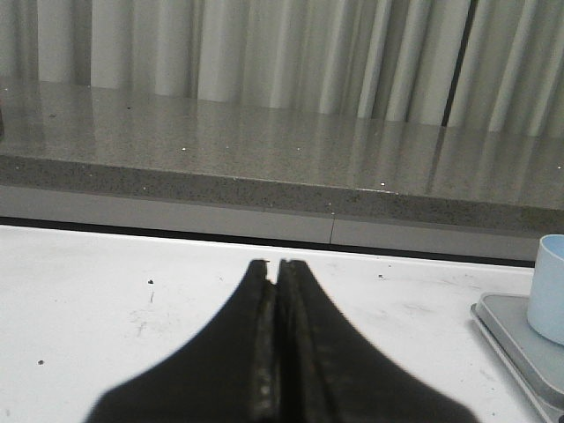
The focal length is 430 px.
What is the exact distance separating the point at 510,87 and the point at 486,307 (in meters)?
0.929

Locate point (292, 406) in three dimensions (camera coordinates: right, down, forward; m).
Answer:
(0.002, 0.038, 0.077)

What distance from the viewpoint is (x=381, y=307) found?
0.489 m

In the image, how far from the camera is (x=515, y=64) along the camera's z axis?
45.52 inches

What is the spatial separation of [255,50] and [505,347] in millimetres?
956

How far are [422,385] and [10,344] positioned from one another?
409mm

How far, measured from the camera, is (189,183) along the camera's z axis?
1.870 ft

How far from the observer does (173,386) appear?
61 millimetres

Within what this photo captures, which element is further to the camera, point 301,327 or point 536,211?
point 536,211

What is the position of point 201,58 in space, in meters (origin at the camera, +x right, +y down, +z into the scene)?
(-0.215, -0.353, 1.147)

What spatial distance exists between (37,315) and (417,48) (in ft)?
3.500

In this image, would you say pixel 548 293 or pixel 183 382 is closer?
pixel 183 382

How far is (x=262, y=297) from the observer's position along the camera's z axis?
0.323 feet

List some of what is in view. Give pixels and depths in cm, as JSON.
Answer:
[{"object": "cup", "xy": [550, 289], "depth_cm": 38.7}]

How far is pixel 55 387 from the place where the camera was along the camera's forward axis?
1.096 ft

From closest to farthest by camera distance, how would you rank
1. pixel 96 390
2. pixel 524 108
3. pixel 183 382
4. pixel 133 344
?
pixel 183 382 < pixel 96 390 < pixel 133 344 < pixel 524 108

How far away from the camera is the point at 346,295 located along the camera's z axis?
50.5 centimetres

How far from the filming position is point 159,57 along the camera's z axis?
111.8 centimetres
